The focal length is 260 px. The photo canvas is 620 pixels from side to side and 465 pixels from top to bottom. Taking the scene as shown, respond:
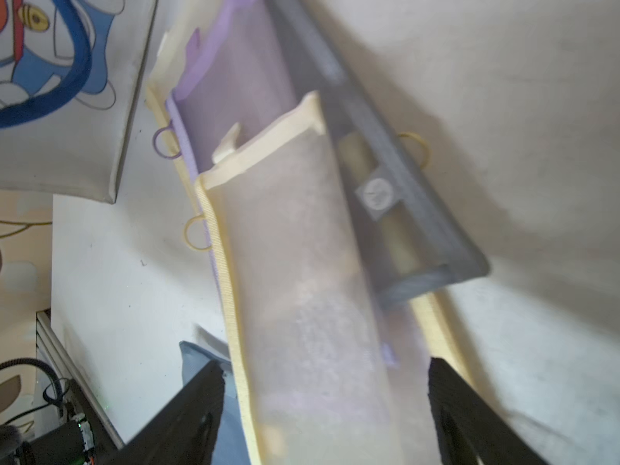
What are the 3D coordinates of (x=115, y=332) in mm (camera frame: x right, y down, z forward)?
(-276, 133, 384)

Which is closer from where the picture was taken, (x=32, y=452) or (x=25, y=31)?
(x=25, y=31)

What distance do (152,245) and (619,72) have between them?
1.238 feet

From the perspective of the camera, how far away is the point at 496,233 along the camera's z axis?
0.402ft

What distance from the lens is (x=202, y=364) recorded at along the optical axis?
0.836ft

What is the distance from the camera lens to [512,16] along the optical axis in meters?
0.113

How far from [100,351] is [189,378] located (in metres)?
0.261

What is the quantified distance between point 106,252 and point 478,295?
1.500 ft

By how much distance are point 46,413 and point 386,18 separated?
2.568 ft

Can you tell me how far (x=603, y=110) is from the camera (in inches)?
3.92

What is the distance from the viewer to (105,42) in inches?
10.29

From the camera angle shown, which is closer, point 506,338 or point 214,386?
point 214,386

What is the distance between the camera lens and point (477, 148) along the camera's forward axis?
0.405 feet

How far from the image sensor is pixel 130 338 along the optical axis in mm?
358

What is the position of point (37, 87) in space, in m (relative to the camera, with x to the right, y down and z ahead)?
(-0.247, -0.123, 0.244)

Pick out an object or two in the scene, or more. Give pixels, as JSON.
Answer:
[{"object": "yellow-edged pouch", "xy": [305, 301]}, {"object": "purple pouch", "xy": [248, 92]}, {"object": "grey pouch", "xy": [405, 209]}]

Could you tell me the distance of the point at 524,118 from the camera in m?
0.113

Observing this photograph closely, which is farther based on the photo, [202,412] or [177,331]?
[177,331]
